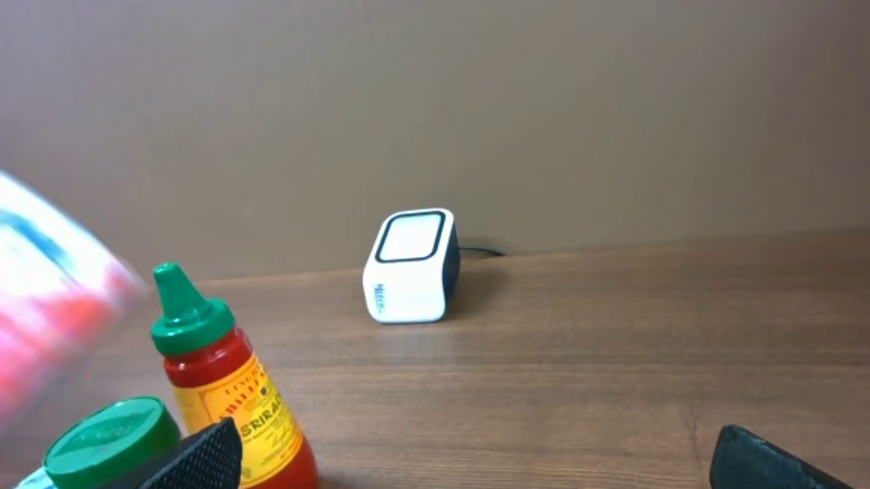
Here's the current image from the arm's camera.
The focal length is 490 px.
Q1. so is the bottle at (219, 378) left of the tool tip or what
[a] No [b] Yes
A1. b

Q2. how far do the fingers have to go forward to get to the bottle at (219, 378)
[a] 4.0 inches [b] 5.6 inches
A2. b

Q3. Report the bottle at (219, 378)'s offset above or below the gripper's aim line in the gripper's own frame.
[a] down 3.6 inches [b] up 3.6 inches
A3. a

